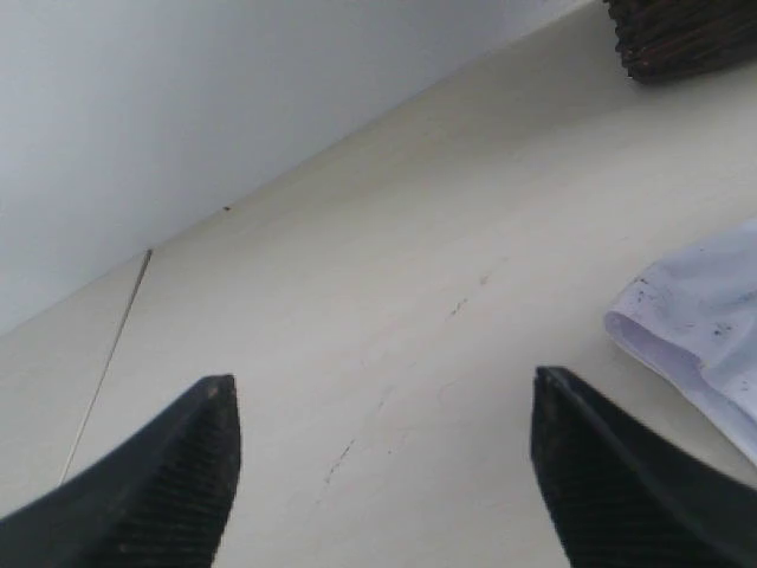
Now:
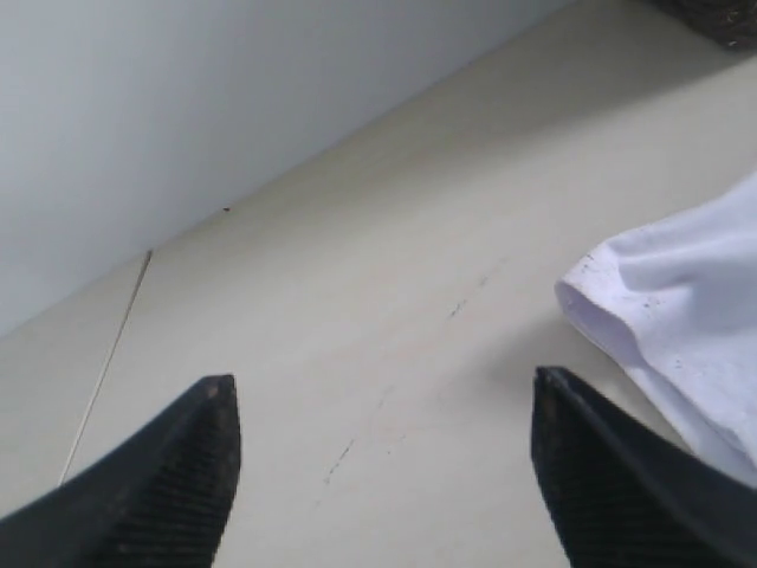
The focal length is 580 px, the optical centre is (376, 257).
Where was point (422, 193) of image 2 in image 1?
[423, 193]
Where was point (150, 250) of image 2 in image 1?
[150, 249]
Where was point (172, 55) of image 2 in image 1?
[172, 53]
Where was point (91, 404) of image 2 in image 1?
[91, 403]
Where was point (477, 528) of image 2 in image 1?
[478, 529]
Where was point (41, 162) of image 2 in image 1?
[41, 161]
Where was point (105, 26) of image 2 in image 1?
[106, 25]
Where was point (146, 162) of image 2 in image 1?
[145, 161]
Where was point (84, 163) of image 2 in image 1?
[84, 162]
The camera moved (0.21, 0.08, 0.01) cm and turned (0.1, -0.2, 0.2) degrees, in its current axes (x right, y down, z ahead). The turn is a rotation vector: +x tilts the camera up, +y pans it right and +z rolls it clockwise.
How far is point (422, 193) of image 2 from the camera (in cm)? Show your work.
Match in image 1: (423, 193)
Lens distortion: small
Without the rotation = (423, 193) rotated by (-0.1, 0.2, -0.2) degrees = (425, 194)
Shift in x = 425 - 422 = 3 px, too small to triangulate
Estimated depth: about 50.0 cm
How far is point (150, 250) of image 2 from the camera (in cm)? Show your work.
Match in image 1: (150, 249)
Lens distortion: small
Without the rotation = (150, 249) rotated by (-0.1, 0.2, -0.2) degrees = (152, 251)
Shift in x = 152 - 150 = 2 px, too small to triangulate
Estimated depth: about 73.9 cm
